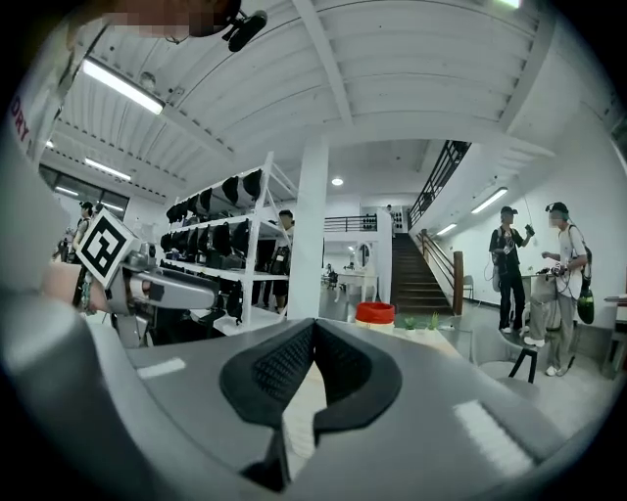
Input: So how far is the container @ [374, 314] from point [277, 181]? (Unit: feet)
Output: About 4.1 ft.
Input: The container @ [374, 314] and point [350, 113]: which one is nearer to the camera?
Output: The container @ [374, 314].
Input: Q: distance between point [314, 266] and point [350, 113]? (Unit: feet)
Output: About 5.9 ft.
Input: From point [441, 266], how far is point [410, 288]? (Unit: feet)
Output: About 3.8 ft.
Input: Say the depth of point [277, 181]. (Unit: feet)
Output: About 4.0 ft.
